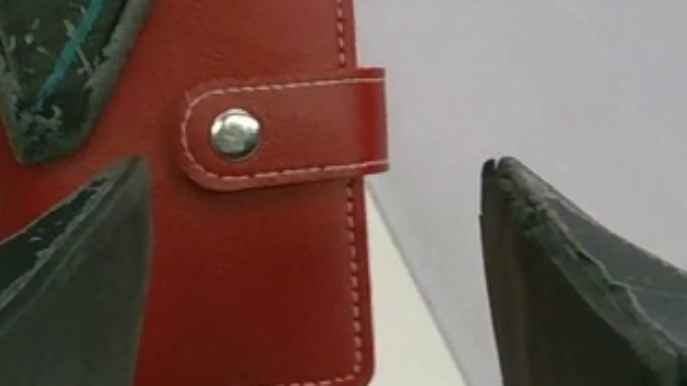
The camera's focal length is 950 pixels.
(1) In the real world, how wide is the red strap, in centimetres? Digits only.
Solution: 2.0
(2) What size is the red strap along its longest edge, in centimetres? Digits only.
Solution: 4.0
